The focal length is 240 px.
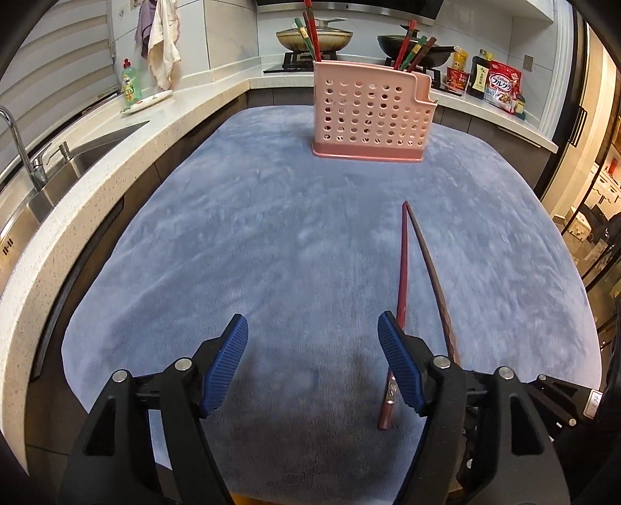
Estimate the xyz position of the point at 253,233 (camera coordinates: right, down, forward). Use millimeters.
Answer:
(-58, -19, 237)

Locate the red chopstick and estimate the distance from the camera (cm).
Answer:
(401, 280), 20.4 cm

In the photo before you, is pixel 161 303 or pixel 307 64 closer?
pixel 161 303

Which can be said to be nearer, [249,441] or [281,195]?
[249,441]

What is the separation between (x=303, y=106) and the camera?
1.705 feet

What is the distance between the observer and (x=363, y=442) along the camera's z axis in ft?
0.396

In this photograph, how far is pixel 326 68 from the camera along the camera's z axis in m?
0.237

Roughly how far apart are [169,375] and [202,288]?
0.462 feet

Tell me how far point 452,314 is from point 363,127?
0.874 feet

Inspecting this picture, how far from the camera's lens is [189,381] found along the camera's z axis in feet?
0.207

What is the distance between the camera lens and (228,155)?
0.344m

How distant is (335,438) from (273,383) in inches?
2.34

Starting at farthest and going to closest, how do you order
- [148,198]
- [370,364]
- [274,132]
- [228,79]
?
[228,79] > [274,132] > [148,198] > [370,364]

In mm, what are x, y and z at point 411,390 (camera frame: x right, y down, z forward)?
(34, 46, 65)

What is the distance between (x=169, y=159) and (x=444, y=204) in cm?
47.5

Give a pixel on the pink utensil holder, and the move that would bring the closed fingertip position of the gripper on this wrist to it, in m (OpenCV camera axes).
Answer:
(370, 113), offset (0.083, -0.230, 0.158)

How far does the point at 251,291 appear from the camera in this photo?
19.5 cm

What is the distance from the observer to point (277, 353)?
16.3 cm

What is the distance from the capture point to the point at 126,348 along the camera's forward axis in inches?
5.92
